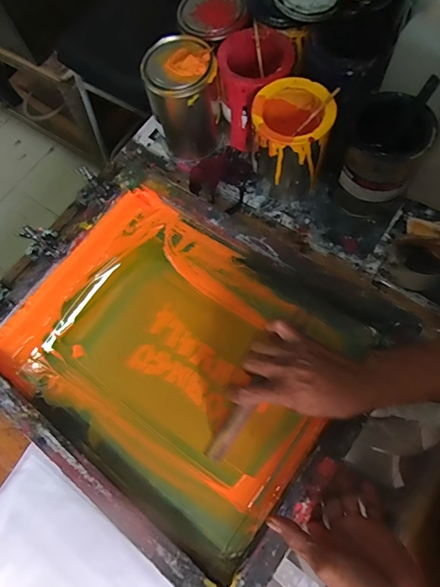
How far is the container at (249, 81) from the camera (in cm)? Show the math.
Opposite edges: (291, 40), (230, 145)
Real size ≈ 19.1 cm
Apparent size = √((291 - 230)² + (145 - 40)²) = 121 px
Focal length ≈ 390 px
Distance from the camera = focal length · real size / apparent size = 390 · 19.1 / 121 = 61.6 cm
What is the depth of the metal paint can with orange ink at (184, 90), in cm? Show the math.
Opposite edges: (176, 35), (183, 160)
Real size ≈ 19.9 cm
Apparent size = √((183 - 176)² + (160 - 35)²) = 125 px
Distance from the camera = focal length · real size / apparent size = 390 · 19.9 / 125 = 62.1 cm
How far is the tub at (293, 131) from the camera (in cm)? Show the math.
Opposite edges: (293, 76), (293, 200)
Real size ≈ 18.4 cm
Apparent size = 200 - 76 = 124 px
Distance from the camera = focal length · real size / apparent size = 390 · 18.4 / 124 = 57.9 cm
